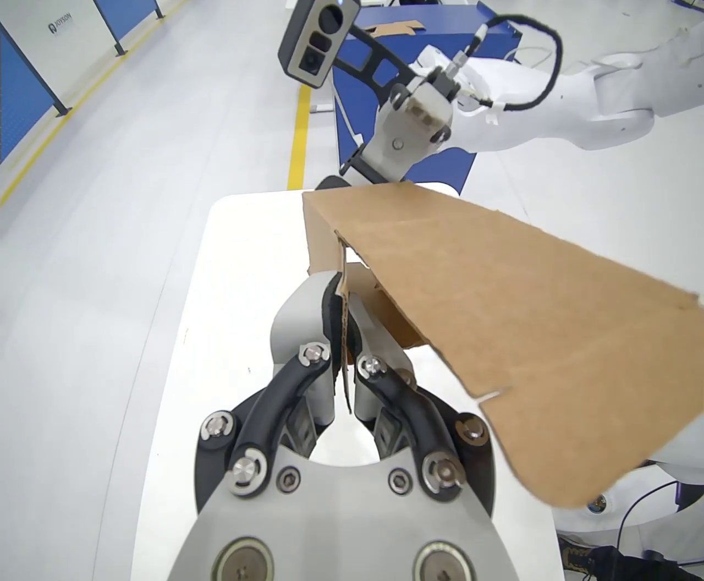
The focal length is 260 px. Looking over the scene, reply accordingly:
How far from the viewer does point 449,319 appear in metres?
0.075

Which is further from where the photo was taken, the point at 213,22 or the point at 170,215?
the point at 213,22

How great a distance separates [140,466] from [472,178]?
7.299 feet

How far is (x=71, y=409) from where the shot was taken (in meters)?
1.071

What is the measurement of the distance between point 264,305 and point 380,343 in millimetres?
439

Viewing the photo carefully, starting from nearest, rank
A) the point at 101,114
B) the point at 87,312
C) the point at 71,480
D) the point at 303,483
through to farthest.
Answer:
the point at 303,483, the point at 71,480, the point at 87,312, the point at 101,114

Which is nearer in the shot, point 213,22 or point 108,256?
point 108,256

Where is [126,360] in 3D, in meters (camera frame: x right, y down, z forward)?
(-1.007, 0.294, 1.180)

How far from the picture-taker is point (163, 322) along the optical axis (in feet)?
4.173

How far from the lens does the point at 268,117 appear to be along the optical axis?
2.000 meters

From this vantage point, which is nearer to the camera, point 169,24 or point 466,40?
point 466,40

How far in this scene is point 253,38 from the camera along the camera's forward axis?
269.9cm

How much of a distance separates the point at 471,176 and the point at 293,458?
1925 mm

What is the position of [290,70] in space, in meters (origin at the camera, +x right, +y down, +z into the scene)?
(-0.039, -0.170, 0.189)

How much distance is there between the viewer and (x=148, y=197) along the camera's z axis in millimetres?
1691

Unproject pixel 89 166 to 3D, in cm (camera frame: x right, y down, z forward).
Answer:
(-195.3, -100.5, 188.1)

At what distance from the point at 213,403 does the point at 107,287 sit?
1.447m

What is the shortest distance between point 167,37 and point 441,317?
4.904 metres

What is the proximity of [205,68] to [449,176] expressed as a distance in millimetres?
2806

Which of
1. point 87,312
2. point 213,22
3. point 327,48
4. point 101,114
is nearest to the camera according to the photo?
point 327,48

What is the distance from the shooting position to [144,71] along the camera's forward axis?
101.78 inches

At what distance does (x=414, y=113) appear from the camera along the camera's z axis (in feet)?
0.567

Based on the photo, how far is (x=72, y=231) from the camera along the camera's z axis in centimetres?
157.9
